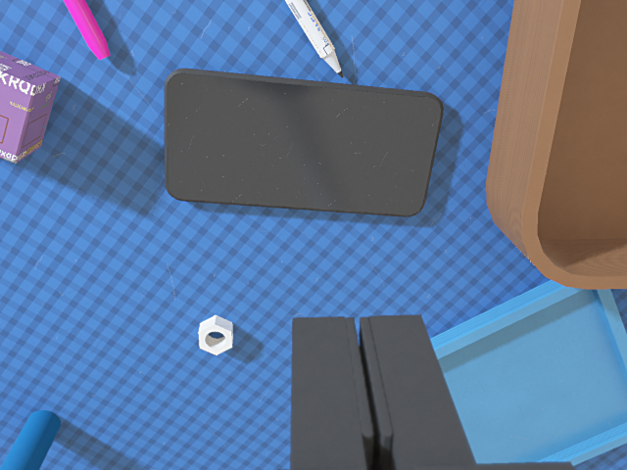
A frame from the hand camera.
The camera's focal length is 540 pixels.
Can you tell how far the cylinder seen at x=32, y=442 is from the camera? (in millimetres) No need to be exact.

322

Can you tell how far the spot at pixel x=561, y=25 is from the camera? (in millimetres) No need to be exact.

223

Can you tell how far the tray seen at x=540, y=376 is from the camera? (in millimetres) No need to be exact.

360

Can you tell how far the phone seen at x=298, y=143 is from the camera? (in millimetres) No need to be exact.

277

Can you tell how far the spot at pixel x=157, y=20 is from the camera? (in millimetres) No need to be exact.

256

Can you tell how far the nut seen at x=216, y=343 is from the camera? (in millimetres) No need to be exact.

329

Work out how far the tray seen at x=540, y=376 is from the phone seen at x=298, y=143. (in millimetres) No need to be exact.

229

Looking at this photo, what's the depth of the spot at pixel x=504, y=30? (in millimetres) No need to be exact.

270

